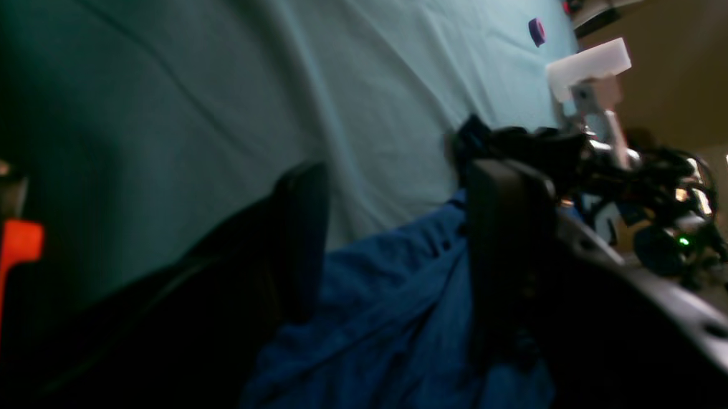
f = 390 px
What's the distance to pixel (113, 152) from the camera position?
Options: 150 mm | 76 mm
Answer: 150 mm
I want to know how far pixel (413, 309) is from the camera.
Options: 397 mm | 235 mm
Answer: 235 mm
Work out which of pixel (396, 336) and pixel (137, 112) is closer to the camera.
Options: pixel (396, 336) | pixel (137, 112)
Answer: pixel (137, 112)
